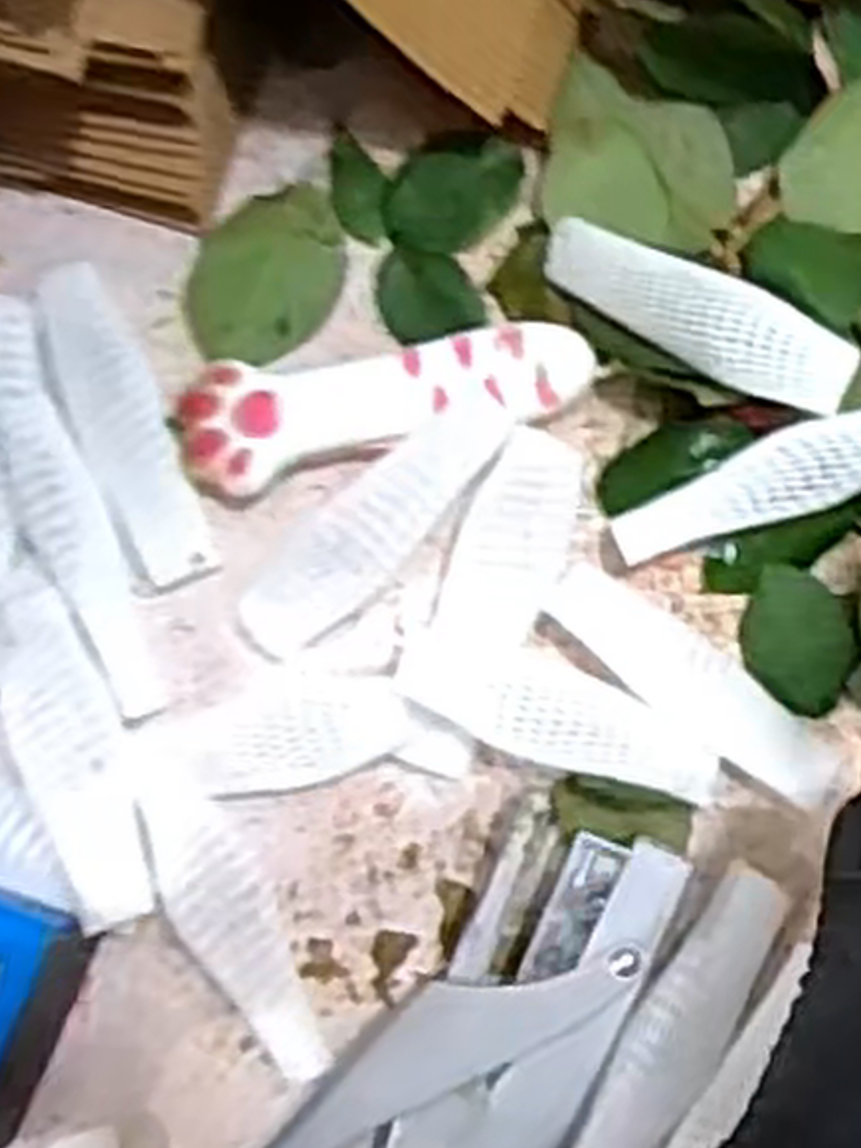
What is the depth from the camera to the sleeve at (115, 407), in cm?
42.2
